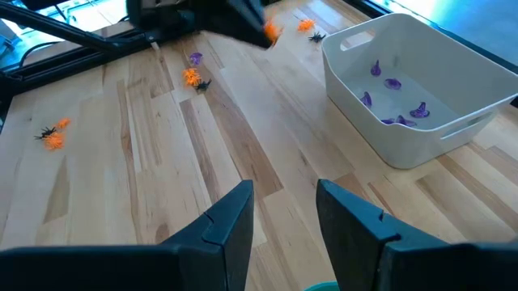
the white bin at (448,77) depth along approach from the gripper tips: 25 cm
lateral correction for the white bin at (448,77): right
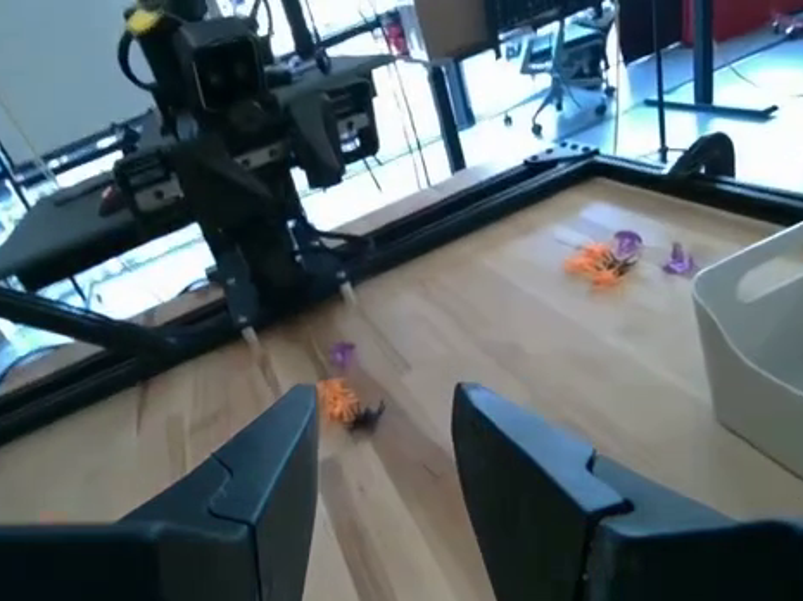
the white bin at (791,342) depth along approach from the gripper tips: 19 cm
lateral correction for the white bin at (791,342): right
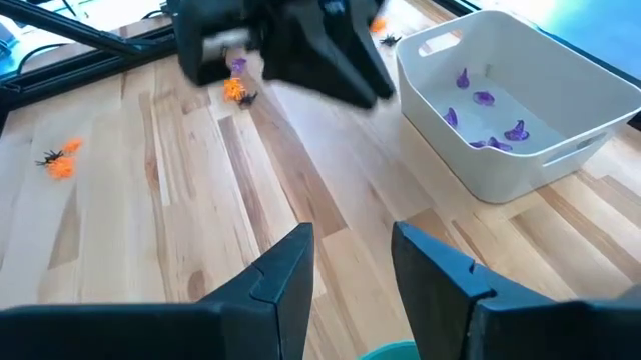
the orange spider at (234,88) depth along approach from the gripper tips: 40 cm
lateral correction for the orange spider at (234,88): left
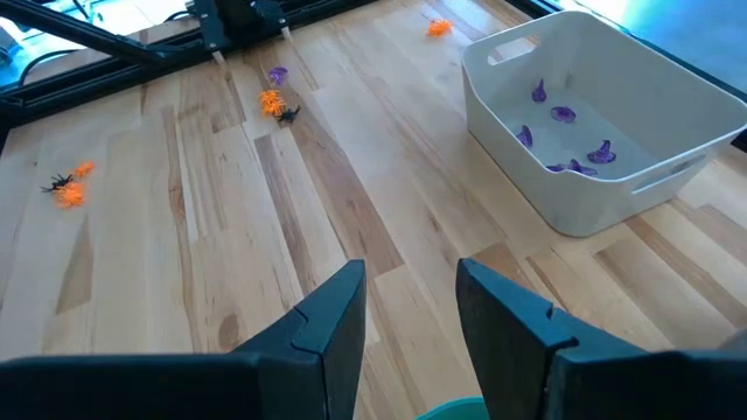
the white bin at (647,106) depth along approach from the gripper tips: 25 cm
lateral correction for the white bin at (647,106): right
